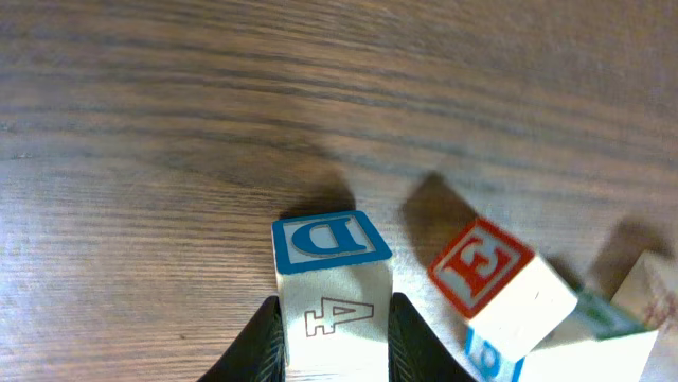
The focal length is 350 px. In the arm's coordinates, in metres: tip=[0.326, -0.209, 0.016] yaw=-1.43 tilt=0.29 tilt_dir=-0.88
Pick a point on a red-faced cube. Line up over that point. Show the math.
Red-faced cube: at (512, 298)
Spot straight below the gripper: (335, 313)
Error right in the picture ≈ 0.057 m
Error up in the picture ≈ -0.002 m
Picture right, in the arm's axes = (cos(yaw), sin(yaw)) = (cos(-1.43), sin(-1.43)) = (0.140, -0.990)
Picture up, in the arm's axes = (-sin(yaw), cos(yaw)) = (0.990, 0.140)
Move = error right × picture right + error up × picture up = 0.057 × (0.140, -0.990) + (-0.002) × (0.990, 0.140) = (0.006, -0.057) m
New position = tip + move = (0.326, -0.209) + (0.006, -0.057) = (0.332, -0.266) m
Distance to move = √(0.006² + (-0.057)²) = 0.057 m
Already lined up (within 0.02 m)? 0.057 ≥ 0.02, so no
